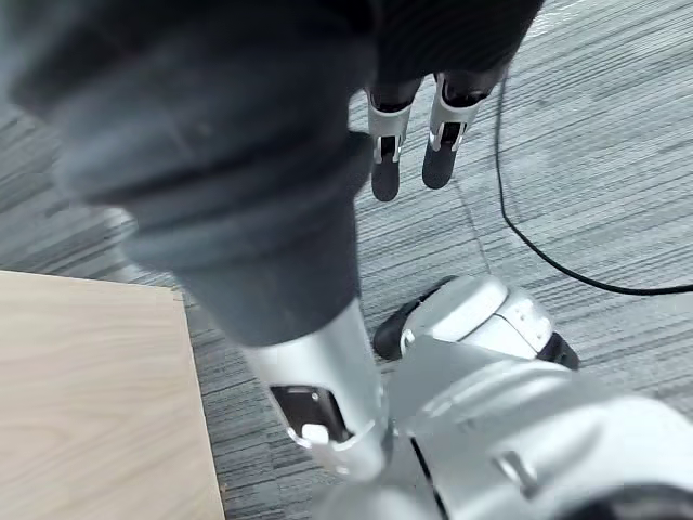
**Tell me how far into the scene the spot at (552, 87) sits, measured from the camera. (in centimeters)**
55.2 centimeters

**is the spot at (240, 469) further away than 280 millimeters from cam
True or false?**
true

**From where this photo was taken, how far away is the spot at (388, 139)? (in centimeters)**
16.6 centimeters

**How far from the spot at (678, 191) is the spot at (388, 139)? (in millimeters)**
581 millimeters

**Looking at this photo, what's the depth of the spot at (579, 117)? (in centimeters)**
53.7 centimeters

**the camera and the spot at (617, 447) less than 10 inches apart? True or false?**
true

